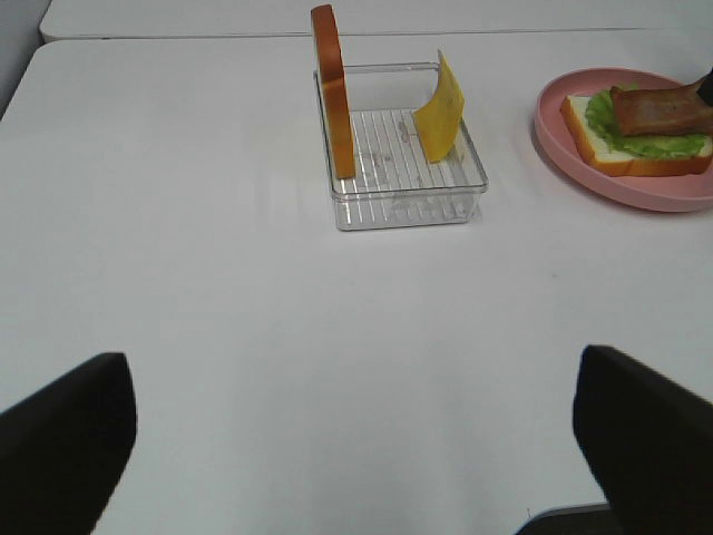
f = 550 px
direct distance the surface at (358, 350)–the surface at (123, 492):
171 mm
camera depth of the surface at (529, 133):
576 mm
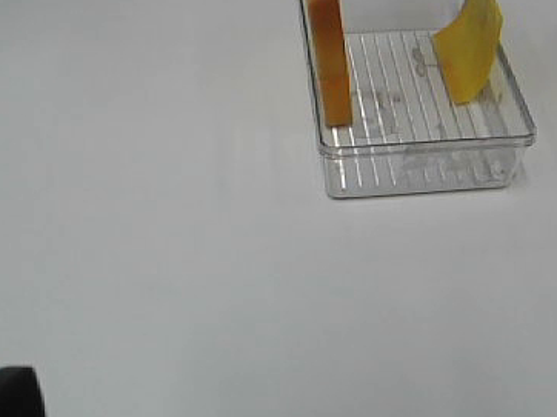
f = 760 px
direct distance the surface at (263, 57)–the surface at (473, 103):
160 mm
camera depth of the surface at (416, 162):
456 mm
